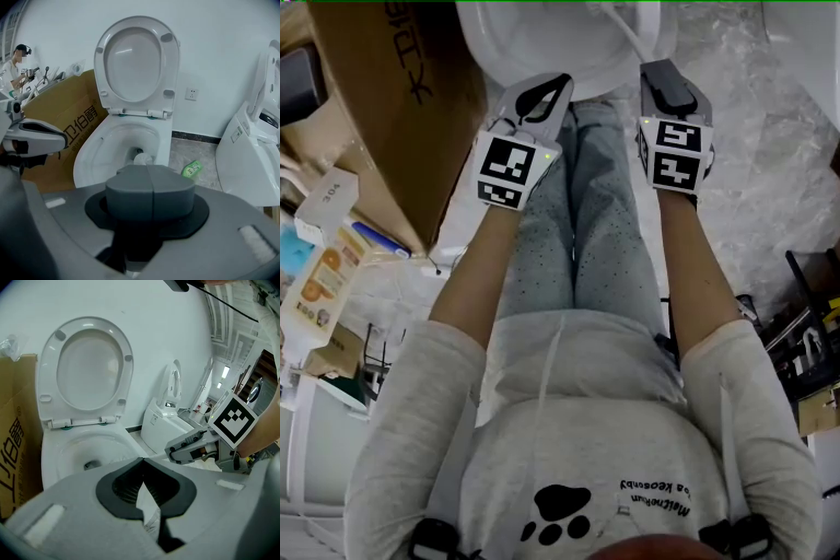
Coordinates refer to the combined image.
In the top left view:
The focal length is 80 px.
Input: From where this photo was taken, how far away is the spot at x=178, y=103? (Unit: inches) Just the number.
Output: 21.2
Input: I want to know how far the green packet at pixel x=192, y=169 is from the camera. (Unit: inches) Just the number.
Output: 20.9
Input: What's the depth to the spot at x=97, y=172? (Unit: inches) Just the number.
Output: 13.3
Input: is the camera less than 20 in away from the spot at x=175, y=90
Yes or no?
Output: yes
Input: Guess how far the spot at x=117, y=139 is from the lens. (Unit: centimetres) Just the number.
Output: 47.3
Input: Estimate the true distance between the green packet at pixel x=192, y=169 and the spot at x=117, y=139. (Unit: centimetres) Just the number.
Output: 57.6
